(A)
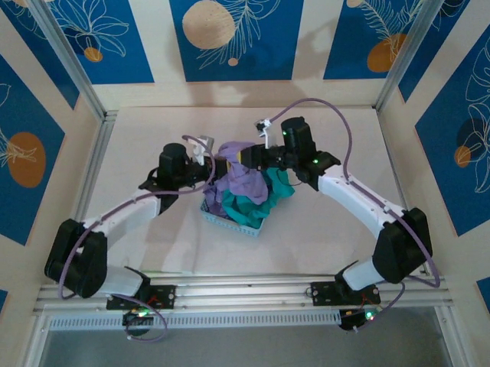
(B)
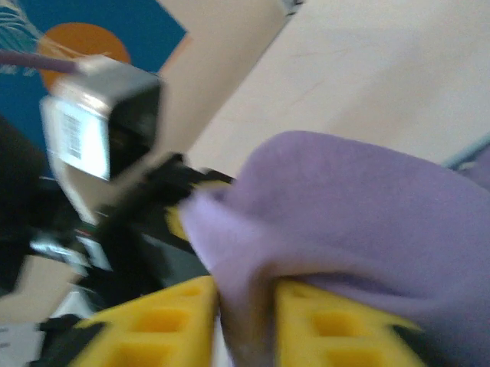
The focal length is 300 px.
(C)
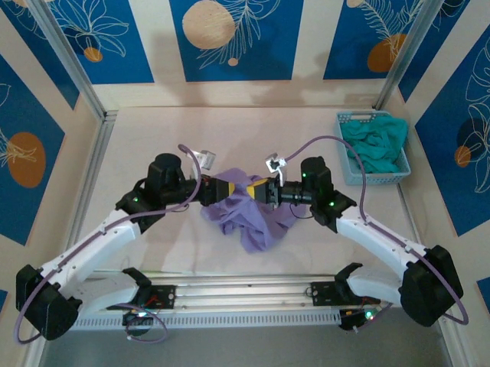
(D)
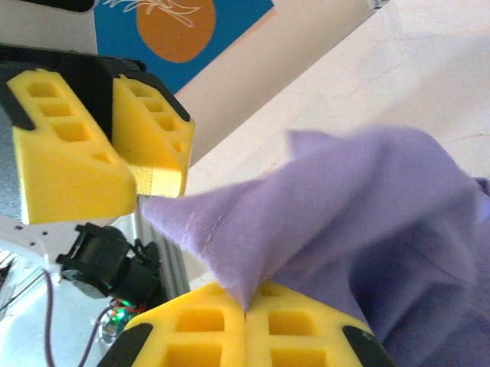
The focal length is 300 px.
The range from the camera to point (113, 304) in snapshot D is 47.0cm.
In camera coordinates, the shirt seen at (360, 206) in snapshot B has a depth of 10.9cm.
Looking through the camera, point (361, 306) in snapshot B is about 7.2cm away.
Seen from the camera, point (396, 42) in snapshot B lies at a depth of 43.3cm.
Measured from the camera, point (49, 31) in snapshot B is 50.8cm away.
